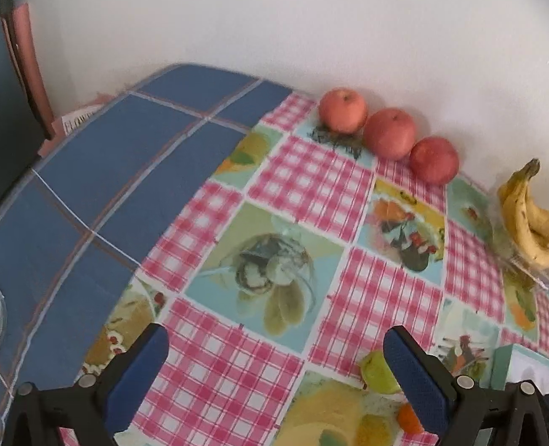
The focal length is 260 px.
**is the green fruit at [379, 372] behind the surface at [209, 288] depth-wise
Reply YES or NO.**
NO

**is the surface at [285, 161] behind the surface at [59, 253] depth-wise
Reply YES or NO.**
YES

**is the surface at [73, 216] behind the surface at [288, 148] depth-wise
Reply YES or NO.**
NO

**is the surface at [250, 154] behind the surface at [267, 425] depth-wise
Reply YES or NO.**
YES

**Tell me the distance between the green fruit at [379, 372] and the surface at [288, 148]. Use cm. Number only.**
27.4

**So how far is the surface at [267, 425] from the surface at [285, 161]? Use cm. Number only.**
28.0

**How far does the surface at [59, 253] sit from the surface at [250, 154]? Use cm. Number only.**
25.6

